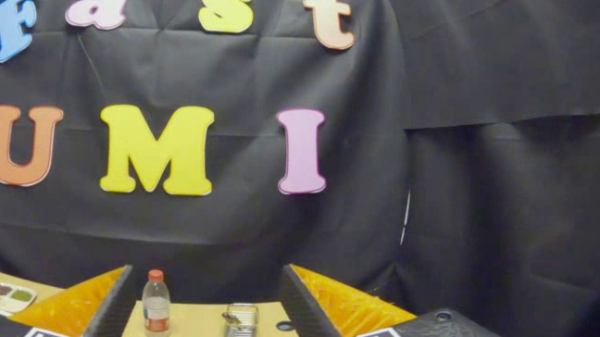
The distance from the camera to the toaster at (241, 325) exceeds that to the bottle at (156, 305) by 3.3 in.
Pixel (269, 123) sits 37.4 in from the camera.
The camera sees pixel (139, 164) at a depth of 32.3 in.
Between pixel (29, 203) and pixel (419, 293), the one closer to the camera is pixel (29, 203).
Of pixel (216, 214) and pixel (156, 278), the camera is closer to pixel (156, 278).
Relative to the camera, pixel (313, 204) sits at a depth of 40.0 in.
